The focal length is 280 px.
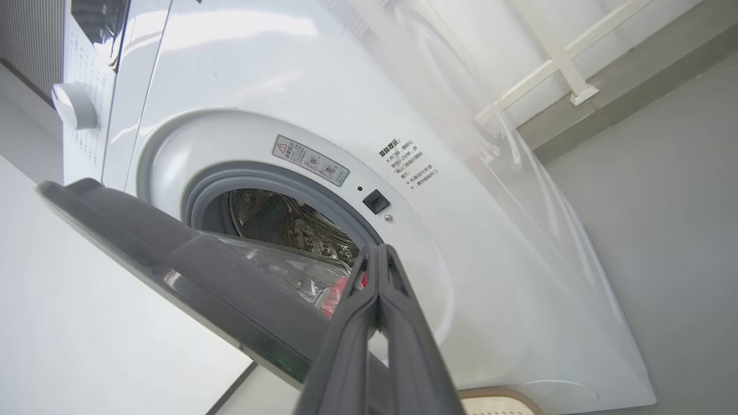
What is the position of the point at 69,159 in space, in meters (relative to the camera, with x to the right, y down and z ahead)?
(-0.422, -0.099, 0.380)

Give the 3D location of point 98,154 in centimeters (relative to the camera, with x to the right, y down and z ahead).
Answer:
(-34.9, -9.7, 35.2)

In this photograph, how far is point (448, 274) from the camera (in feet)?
1.024

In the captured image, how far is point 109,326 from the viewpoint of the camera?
59.43 inches

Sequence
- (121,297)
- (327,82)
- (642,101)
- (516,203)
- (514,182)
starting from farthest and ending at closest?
(121,297), (642,101), (514,182), (516,203), (327,82)

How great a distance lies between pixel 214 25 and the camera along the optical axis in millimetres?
216

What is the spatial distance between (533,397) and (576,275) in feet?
0.671

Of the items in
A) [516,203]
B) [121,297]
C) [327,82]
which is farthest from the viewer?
[121,297]

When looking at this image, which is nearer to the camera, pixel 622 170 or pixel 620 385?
pixel 620 385

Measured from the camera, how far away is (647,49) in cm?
83.6

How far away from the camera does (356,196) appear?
0.980 ft

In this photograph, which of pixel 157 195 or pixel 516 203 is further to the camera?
pixel 157 195

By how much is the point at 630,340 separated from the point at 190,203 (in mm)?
638

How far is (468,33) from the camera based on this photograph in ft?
3.392

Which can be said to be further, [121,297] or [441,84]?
[121,297]

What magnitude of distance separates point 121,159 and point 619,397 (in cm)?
71.1

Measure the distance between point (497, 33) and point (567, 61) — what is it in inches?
10.63

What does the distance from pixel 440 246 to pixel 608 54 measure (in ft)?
3.958

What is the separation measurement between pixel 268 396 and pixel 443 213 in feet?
4.805

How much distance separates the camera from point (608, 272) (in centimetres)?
54.1

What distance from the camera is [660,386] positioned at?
0.368 m

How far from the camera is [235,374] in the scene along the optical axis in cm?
177.1

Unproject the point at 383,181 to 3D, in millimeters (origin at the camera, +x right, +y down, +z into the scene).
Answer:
(15, -48, 276)
